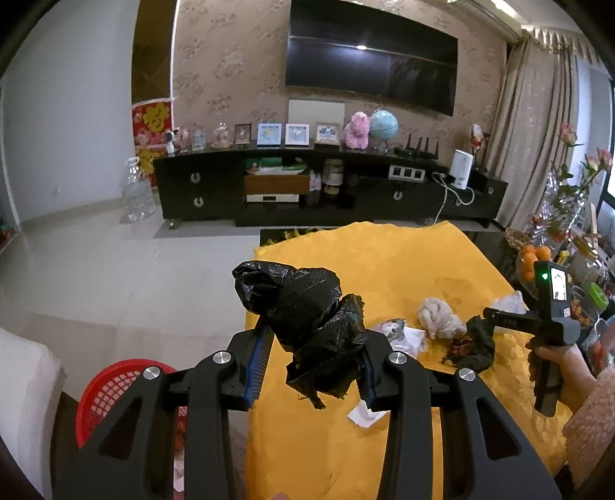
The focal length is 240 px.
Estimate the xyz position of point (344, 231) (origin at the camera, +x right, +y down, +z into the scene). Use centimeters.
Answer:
(8.4, -5.5, 53.4)

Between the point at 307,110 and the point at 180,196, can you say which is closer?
the point at 180,196

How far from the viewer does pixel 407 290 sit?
38.9 centimetres

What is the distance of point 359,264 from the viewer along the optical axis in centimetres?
44.1

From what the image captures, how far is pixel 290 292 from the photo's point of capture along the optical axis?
0.317ft

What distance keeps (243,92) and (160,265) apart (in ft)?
3.756

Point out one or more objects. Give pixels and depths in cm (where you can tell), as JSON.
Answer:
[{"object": "white paper scrap", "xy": [365, 415], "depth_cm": 20.8}, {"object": "crumpled black plastic bag", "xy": [300, 304], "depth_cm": 9.4}, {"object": "yellow-clothed table", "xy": [384, 262], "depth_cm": 45.2}, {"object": "red mesh basket", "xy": [112, 389]}, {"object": "black TV cabinet", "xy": [327, 185], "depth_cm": 142.0}]

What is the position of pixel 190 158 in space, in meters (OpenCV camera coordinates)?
(-0.585, -0.489, 1.015)

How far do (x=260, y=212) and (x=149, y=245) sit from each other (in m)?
0.659

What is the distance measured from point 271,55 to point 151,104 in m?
0.851

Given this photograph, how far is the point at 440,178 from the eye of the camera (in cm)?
124.8

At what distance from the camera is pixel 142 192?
1288 mm

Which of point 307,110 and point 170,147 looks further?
point 307,110

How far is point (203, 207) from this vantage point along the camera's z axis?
1182 millimetres

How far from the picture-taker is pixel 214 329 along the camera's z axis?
0.741 m

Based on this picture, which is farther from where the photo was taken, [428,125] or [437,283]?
[428,125]

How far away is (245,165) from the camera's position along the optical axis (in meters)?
1.153

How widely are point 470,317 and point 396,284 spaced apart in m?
0.154
